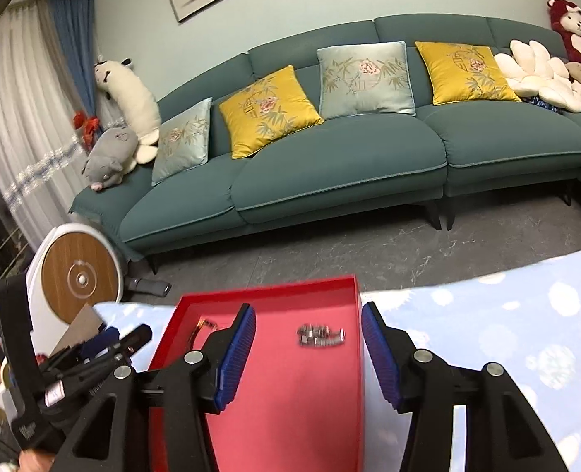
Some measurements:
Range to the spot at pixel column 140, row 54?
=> Measured from the camera, the spot at pixel column 140, row 54 is 1227 millimeters away.
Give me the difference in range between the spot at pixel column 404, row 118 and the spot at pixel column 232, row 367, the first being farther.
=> Seen from the camera, the spot at pixel column 404, row 118 lies further off than the spot at pixel column 232, row 367 by about 703 millimeters.
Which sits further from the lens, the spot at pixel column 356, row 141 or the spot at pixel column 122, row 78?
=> Given the spot at pixel column 122, row 78 and the spot at pixel column 356, row 141, the farther one from the lens is the spot at pixel column 122, row 78.
